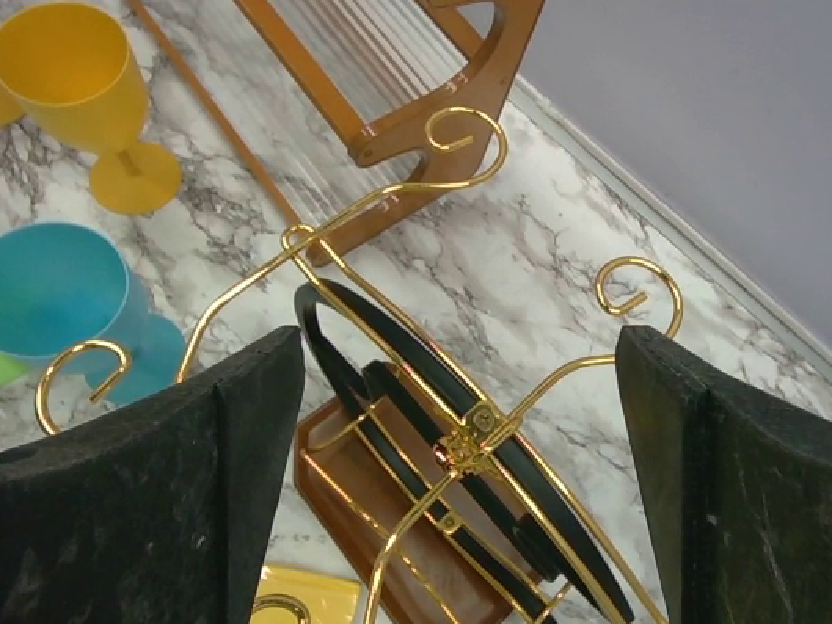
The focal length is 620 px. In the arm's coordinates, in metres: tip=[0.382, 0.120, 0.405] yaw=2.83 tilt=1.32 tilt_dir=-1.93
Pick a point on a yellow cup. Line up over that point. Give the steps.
Yellow cup: at (63, 68)
Going straight down, the gripper lands at: (375, 482)
Offset right in the picture ≈ -0.247 m
Offset up in the picture ≈ 0.268 m
Picture right, in the arm's axes = (cos(yaw), sin(yaw)) = (cos(2.83), sin(2.83)) = (-0.952, 0.307)
Picture up, in the arm's axes = (-sin(yaw), cos(yaw)) = (-0.307, -0.952)
Move = offset right × picture right + offset up × picture up = -0.247 × (-0.952, 0.307) + 0.268 × (-0.307, -0.952) = (0.153, -0.331) m
Goal = tip + move = (0.382, 0.120) + (0.153, -0.331) = (0.535, -0.211) m
Length of the move = √(0.153² + (-0.331)²) = 0.365 m
Lined up before the move (within 0.02 m)? 0.365 ≥ 0.02, so no
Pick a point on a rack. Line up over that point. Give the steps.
Rack: at (463, 453)
Going straight down, the gripper lands at: (375, 482)
Offset right in the picture ≈ 0.021 m
Offset up in the picture ≈ -0.013 m (measured parallel to the ground, though from here the point appears above the landing spot)
Picture right, in the arm's axes = (cos(yaw), sin(yaw)) = (cos(2.83), sin(2.83)) = (-0.952, 0.307)
Picture up, in the arm's axes = (-sin(yaw), cos(yaw)) = (-0.307, -0.952)
Move = offset right × picture right + offset up × picture up = 0.021 × (-0.952, 0.307) + (-0.013) × (-0.307, -0.952) = (-0.016, 0.019) m
Goal = tip + move = (0.382, 0.120) + (-0.016, 0.019) = (0.366, 0.139) m
Length of the move = √((-0.016)² + 0.019²) = 0.025 m
Lined up before the move (within 0.02 m)? 0.025 ≥ 0.02, so no
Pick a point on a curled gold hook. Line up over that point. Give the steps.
Curled gold hook: at (41, 406)
Going straight down, the gripper lands at: (375, 482)
Offset right in the picture ≈ -0.143 m
Offset up in the picture ≈ 0.004 m
Picture right, in the arm's axes = (cos(yaw), sin(yaw)) = (cos(2.83), sin(2.83)) = (-0.952, 0.307)
Picture up, in the arm's axes = (-sin(yaw), cos(yaw)) = (-0.307, -0.952)
Move = offset right × picture right + offset up × picture up = -0.143 × (-0.952, 0.307) + 0.004 × (-0.307, -0.952) = (0.135, -0.048) m
Goal = tip + move = (0.382, 0.120) + (0.135, -0.048) = (0.517, 0.072) m
Length of the move = √(0.135² + (-0.048)²) = 0.143 m
Lined up before the move (within 0.02 m)? 0.143 ≥ 0.02, so no
